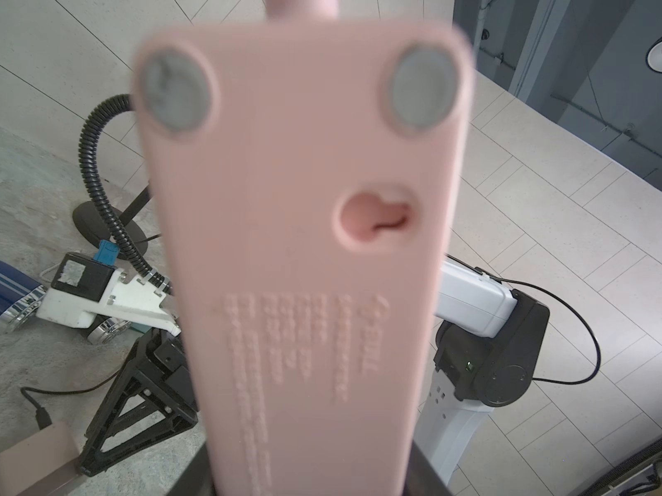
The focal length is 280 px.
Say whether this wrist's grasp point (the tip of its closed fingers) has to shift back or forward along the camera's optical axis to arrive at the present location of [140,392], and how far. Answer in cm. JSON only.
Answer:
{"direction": "forward", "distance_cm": 11.4}

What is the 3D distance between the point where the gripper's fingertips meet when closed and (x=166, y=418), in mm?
191

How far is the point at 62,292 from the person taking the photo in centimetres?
19.5

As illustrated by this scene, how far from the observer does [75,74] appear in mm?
445

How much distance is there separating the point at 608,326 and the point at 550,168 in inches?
15.64

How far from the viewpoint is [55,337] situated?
0.267 meters

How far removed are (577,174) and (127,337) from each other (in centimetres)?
105.6

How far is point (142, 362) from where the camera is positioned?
0.204 meters

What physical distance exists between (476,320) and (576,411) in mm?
632

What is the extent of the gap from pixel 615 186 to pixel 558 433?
1.931 feet

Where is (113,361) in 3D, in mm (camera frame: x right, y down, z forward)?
(-254, 124, 303)

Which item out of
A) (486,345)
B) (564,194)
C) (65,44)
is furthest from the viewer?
(564,194)

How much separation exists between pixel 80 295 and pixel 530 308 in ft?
1.350

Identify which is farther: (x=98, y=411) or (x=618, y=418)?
(x=618, y=418)

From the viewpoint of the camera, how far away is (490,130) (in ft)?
2.911

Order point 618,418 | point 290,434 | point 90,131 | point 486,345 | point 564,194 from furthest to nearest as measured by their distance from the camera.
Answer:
point 564,194, point 618,418, point 486,345, point 90,131, point 290,434

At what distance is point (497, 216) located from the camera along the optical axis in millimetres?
826

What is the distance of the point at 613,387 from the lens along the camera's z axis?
0.666m

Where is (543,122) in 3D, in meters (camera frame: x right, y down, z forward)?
(0.597, -0.332, 0.844)

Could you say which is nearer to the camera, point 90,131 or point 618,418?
point 90,131

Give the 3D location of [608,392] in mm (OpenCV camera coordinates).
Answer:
(636, 312, 668)

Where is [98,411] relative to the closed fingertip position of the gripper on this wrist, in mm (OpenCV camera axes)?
(-183, 70, 116)

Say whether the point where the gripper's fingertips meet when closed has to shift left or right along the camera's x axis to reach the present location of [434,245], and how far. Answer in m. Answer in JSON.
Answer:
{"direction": "right", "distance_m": 0.023}

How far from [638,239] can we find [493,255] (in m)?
0.298

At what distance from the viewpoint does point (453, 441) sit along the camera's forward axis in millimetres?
355

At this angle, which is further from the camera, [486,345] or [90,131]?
[486,345]

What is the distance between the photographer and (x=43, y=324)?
26.5cm
